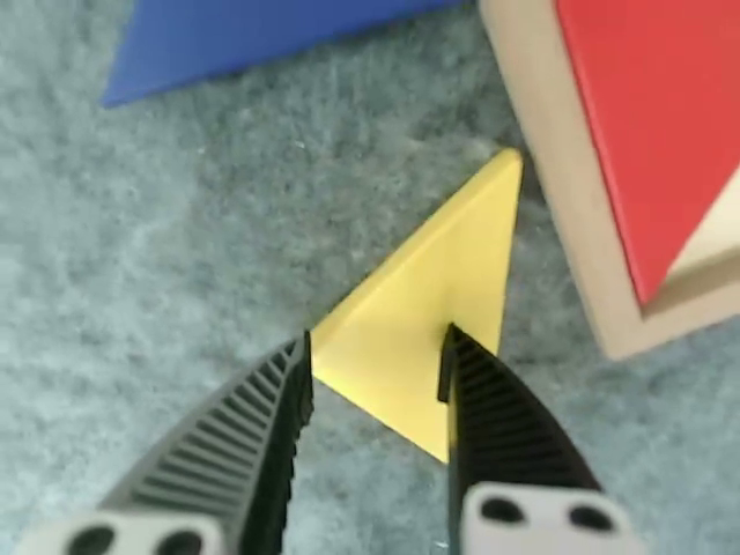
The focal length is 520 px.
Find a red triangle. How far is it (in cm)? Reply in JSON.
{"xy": [656, 63], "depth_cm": 9.7}
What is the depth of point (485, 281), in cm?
12.2
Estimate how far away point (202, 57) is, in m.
0.090
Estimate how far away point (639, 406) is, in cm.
14.9
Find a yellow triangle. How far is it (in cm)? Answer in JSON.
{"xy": [376, 347], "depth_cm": 12.6}
